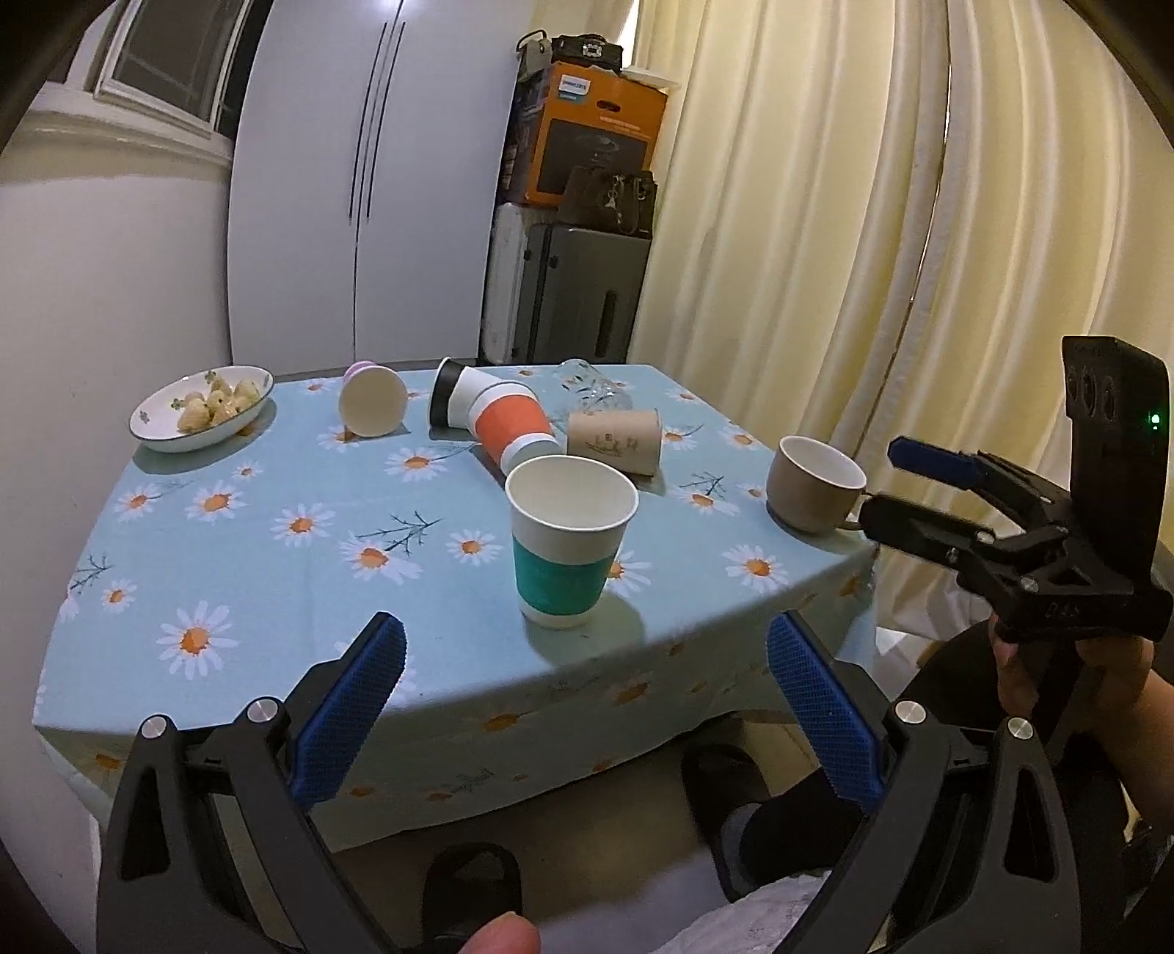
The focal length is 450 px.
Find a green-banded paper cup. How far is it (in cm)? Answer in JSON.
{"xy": [569, 539], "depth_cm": 23.0}
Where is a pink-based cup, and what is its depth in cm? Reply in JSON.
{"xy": [372, 400], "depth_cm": 42.1}
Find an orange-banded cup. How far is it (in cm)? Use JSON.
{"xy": [513, 430], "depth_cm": 38.8}
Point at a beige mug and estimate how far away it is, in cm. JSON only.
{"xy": [815, 481], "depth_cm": 38.2}
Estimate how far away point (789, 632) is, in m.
0.10
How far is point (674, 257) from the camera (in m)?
1.25
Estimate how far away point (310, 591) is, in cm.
26.2
